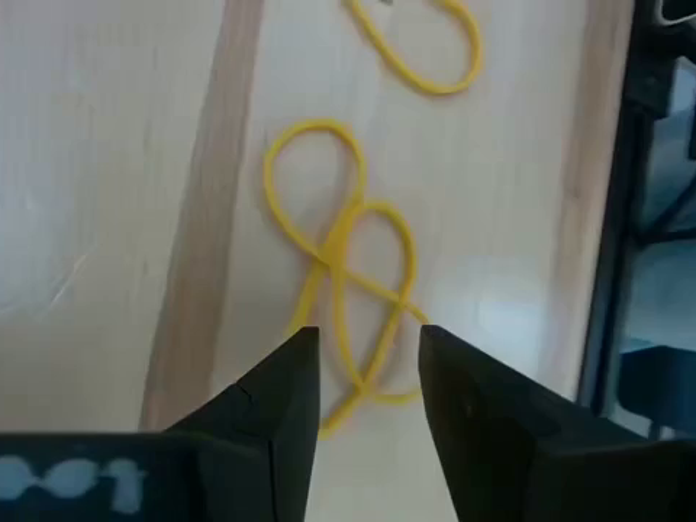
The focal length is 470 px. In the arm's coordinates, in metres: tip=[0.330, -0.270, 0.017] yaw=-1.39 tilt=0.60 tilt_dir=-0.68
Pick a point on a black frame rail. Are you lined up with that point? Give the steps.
Black frame rail: at (619, 218)
Going straight down, the gripper lands at: (332, 337)
Error right in the image ≈ 0.114 m
Error up in the image ≈ 0.038 m
Image right, in the arm's axes = (cos(yaw), sin(yaw)) = (cos(-1.39), sin(-1.39)) = (0.180, -0.984)
Image up, in the arm's axes = (-sin(yaw), cos(yaw)) = (0.984, 0.180)
Move = error right * image right + error up * image up = 0.114 * (0.180, -0.984) + 0.038 * (0.984, 0.180) = (0.058, -0.105) m
Goal = tip + move = (0.330, -0.270) + (0.058, -0.105) = (0.388, -0.375) m
Length of the move = sqrt(0.058^2 + (-0.105)^2) = 0.120 m
Lined up (within 0.02 m)? 0.120 >= 0.02, so no
